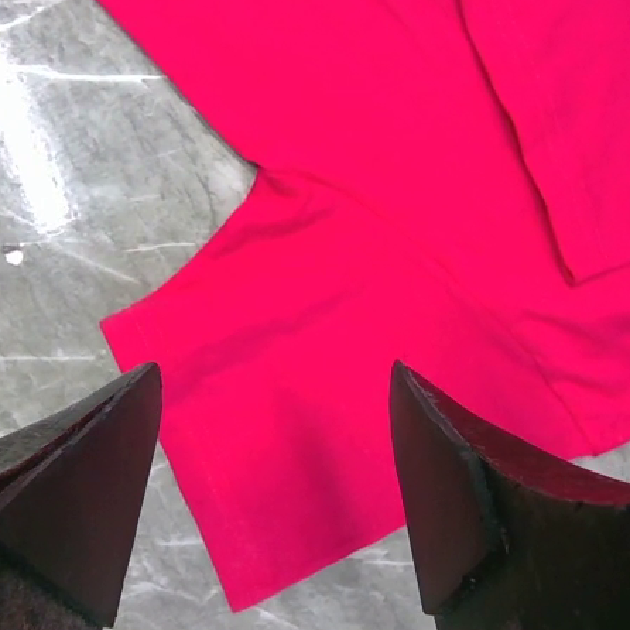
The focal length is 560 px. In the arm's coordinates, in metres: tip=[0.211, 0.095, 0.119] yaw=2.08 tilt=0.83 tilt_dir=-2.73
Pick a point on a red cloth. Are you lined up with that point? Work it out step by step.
Red cloth: at (389, 238)
Going straight down, the gripper lands at: (257, 336)
Gap right in the picture ~ 0.062 m
Gap up in the picture ~ 0.047 m
Picture right, in the arm's axes = (cos(yaw), sin(yaw)) = (cos(2.08), sin(2.08)) = (-0.487, 0.873)
Picture up, in the arm's axes = (-sin(yaw), cos(yaw)) = (-0.873, -0.487)
Move = gap right * picture right + gap up * picture up = 0.062 * (-0.487, 0.873) + 0.047 * (-0.873, -0.487) = (-0.071, 0.031) m
Target = tip + move = (0.211, 0.095) + (-0.071, 0.031) = (0.140, 0.126) m
Distance to move = sqrt((-0.071)**2 + 0.031**2) = 0.077 m
Lined up (within 0.02 m)? 0.077 >= 0.02, so no
